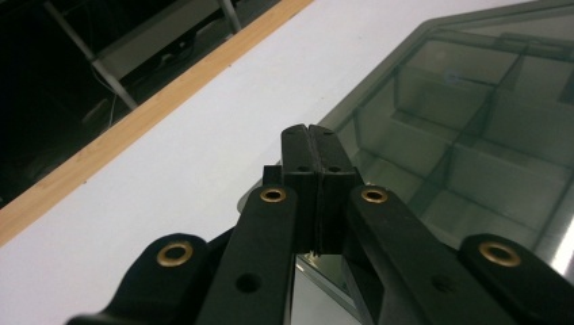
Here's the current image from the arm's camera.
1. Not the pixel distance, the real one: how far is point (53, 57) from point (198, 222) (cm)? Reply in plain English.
The 3D distance between point (53, 57) and point (198, 222) comes to 167.9 cm.
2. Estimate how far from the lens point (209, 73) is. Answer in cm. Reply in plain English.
Point (209, 73) sits 40.0 cm from the camera.
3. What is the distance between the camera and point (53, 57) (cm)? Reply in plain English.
In camera coordinates, point (53, 57) has a depth of 140.2 cm.
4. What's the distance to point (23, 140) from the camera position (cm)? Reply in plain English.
The distance between the lens and point (23, 140) is 133.2 cm.
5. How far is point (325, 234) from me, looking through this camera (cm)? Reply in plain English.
Point (325, 234) is at a depth of 8.9 cm.
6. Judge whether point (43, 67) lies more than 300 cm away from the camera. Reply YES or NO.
NO
